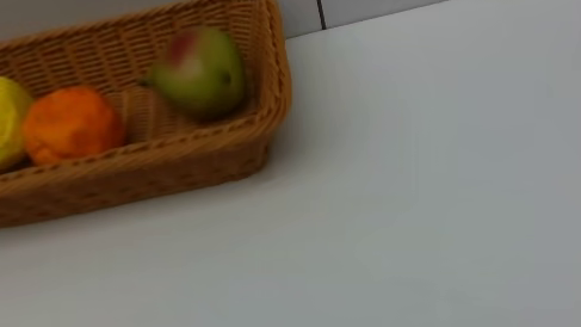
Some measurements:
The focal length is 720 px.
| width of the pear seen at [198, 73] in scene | 7.0 centimetres |
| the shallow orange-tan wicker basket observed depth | 49.4 centimetres |
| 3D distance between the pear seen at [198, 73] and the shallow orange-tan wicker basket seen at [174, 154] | 8.7 centimetres |
